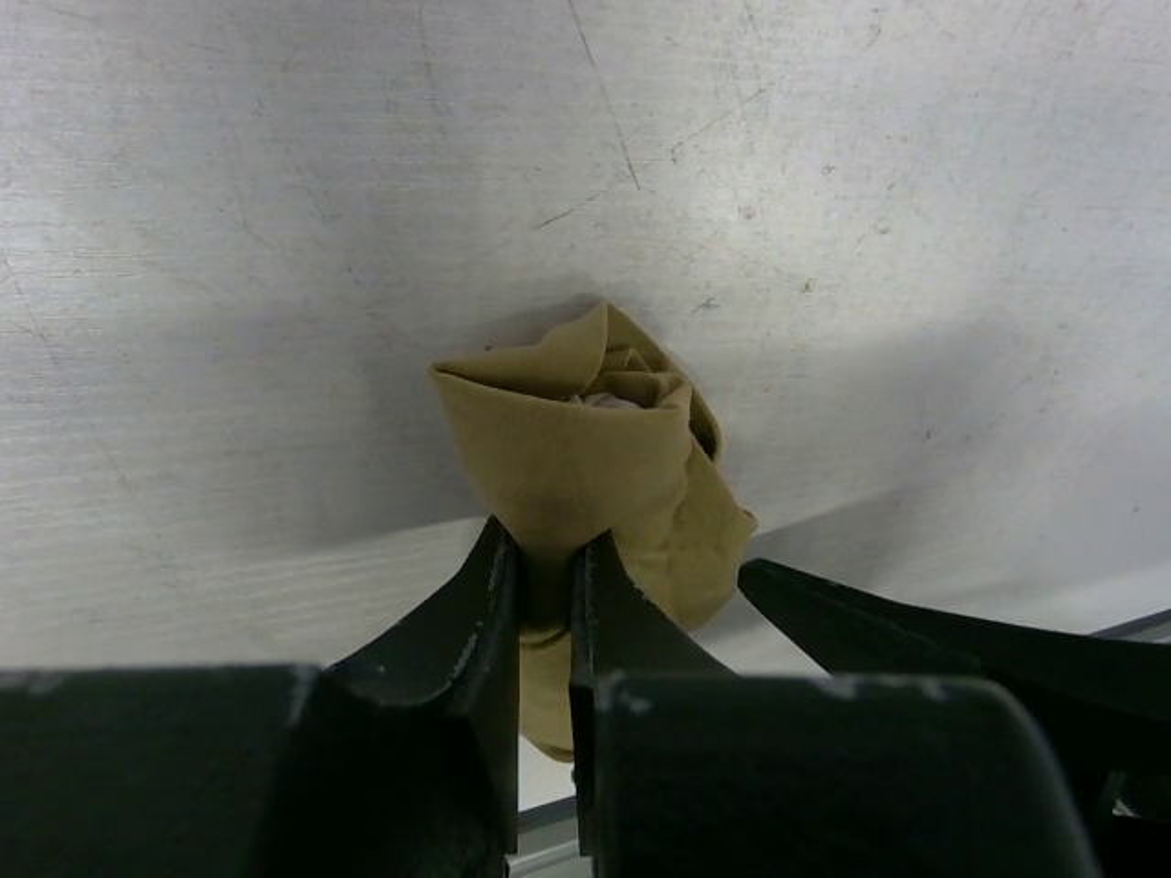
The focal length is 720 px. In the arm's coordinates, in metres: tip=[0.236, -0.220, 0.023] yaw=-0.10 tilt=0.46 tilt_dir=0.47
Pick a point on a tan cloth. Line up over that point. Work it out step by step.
Tan cloth: pixel (568, 467)
Spot straight below the gripper: (536, 490)
Gap right in the picture: about -0.003 m
Gap up in the picture: about 0.027 m
Picture right, in the arm's axes = (cos(yaw), sin(yaw)) = (cos(-0.10), sin(-0.10)) = (0.995, -0.100)
Picture up, in the arm's axes = (-sin(yaw), cos(yaw)) = (0.100, 0.995)
Move = gap right * picture right + gap up * picture up = -0.003 * (0.995, -0.100) + 0.027 * (0.100, 0.995) = (0.000, 0.027) m
Goal = tip + move = (0.236, -0.220) + (0.000, 0.027) = (0.236, -0.193) m
Distance to move = sqrt(0.000^2 + 0.027^2) = 0.027 m
Lined up before moving (within 0.02 m)? 0.027 >= 0.02, so no
